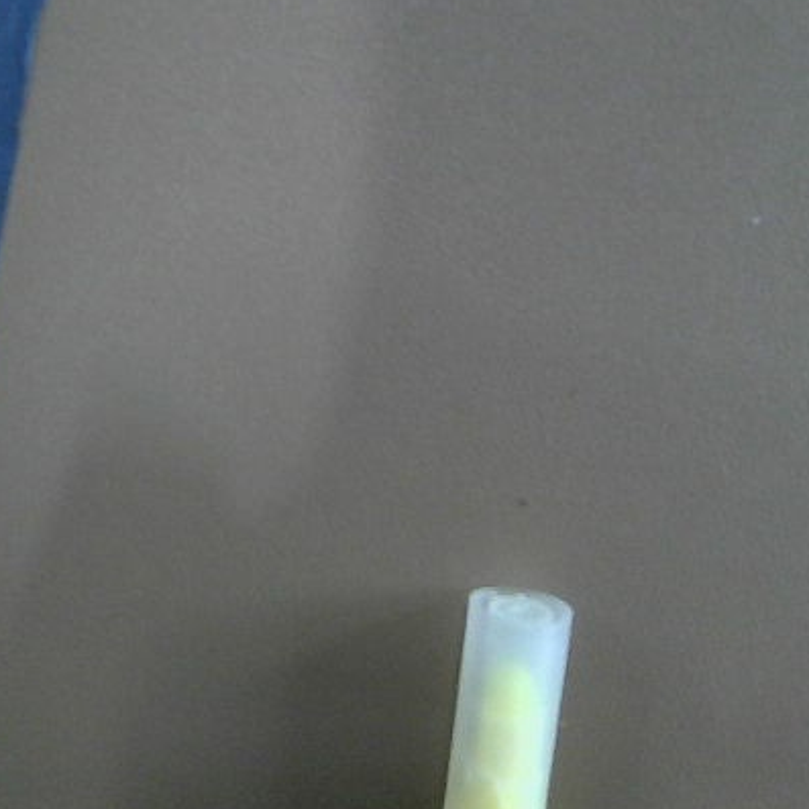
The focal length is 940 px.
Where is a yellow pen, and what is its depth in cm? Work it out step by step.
Pixel: (518, 628)
Endpoints: (456, 715), (555, 727)
Span in pixels = sqrt((555 - 456)^2 + (727 - 715)^2) = 100 px
Physical span ≈ 1.5 cm
Depth = focal length * physical span / span in pixels = 940 * 1.5 / 100 = 14.1 cm
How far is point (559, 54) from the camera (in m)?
0.141
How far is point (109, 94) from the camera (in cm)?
14.3
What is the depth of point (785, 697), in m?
0.151
